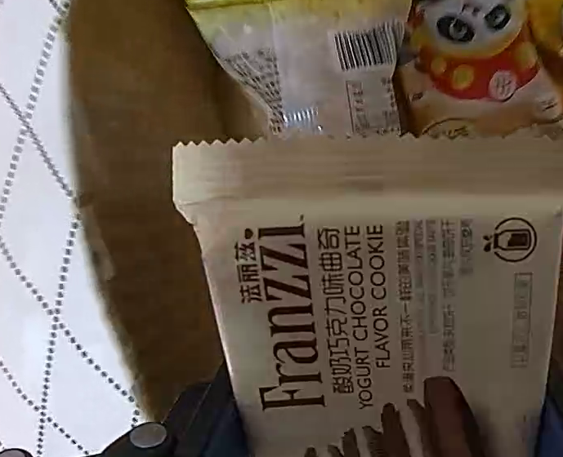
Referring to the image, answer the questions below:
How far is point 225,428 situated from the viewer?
0.100 metres

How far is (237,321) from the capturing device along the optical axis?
102mm

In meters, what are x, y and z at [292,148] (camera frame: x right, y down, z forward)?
(0.002, -0.015, 0.096)

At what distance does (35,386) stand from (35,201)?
113 millimetres

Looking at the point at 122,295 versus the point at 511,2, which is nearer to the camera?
the point at 122,295

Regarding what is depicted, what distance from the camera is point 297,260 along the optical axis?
0.099 metres

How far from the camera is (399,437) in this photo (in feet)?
0.334

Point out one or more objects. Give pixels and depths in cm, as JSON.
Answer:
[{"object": "cookie pack", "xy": [384, 354], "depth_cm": 10.1}]

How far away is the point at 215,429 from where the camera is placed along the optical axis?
9.7 cm

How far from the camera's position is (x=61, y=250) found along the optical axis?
10.35 inches

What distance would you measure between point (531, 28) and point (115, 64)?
0.168 metres

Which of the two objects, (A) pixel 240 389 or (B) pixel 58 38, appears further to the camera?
(B) pixel 58 38

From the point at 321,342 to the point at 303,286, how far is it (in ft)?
0.042

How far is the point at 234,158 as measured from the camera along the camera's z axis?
9.6cm

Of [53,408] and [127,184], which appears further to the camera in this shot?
[53,408]

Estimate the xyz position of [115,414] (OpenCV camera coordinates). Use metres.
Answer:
(-0.101, 0.108, 0.271)

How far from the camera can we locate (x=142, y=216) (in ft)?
0.533
